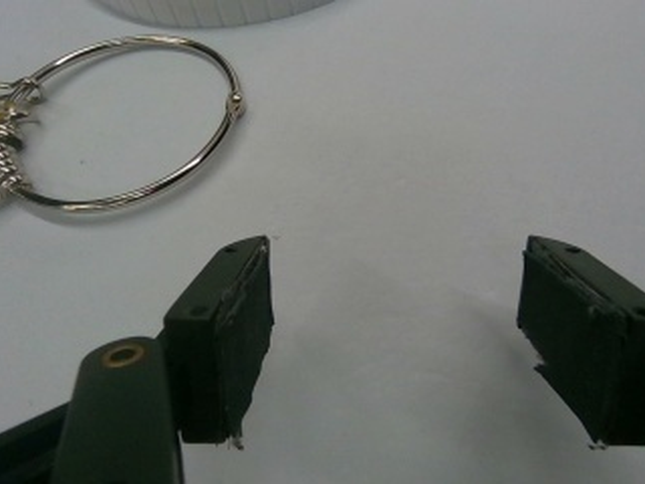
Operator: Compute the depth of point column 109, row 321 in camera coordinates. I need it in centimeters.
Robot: 12.8 centimeters
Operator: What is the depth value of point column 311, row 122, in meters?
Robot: 0.159 meters
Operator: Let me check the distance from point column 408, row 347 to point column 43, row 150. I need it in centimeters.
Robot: 14.6 centimeters
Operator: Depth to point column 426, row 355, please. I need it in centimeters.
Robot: 11.3 centimeters
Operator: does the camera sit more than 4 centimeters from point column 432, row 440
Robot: Yes
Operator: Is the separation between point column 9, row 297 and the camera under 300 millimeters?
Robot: Yes
